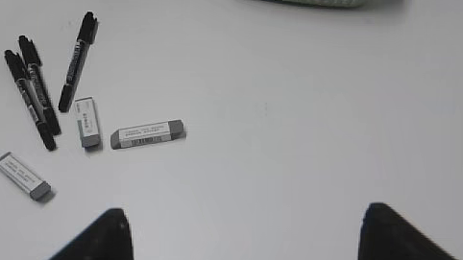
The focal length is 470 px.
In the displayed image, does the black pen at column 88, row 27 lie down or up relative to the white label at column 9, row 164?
up
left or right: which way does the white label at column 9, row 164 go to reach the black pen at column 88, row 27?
right
